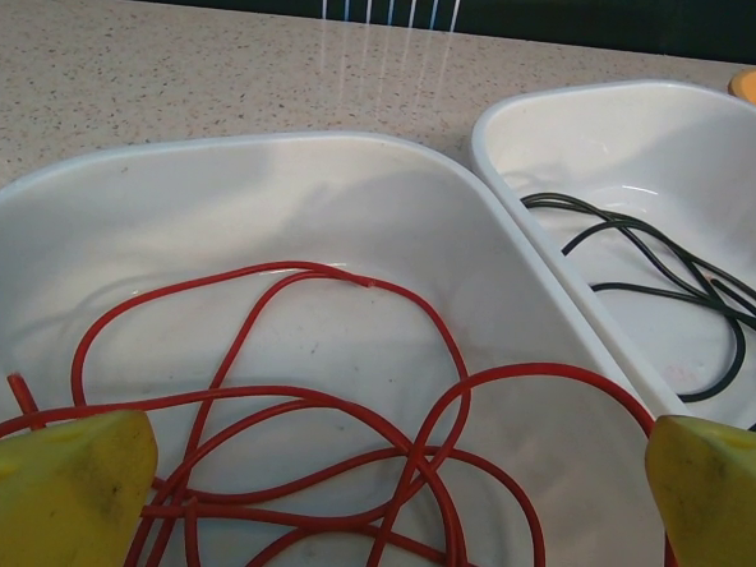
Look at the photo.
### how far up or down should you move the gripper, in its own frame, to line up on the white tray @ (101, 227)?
6 mm up

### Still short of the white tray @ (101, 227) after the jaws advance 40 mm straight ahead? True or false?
true

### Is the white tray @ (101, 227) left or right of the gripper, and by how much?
102 mm left

